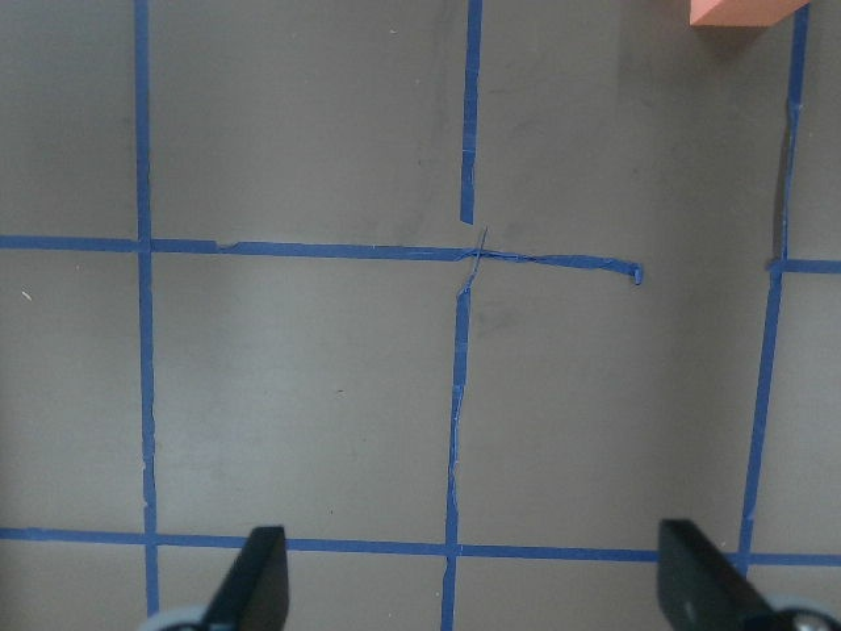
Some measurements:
**my fingertips and the orange block, less than 200 mm apart? Return a boolean.**
False

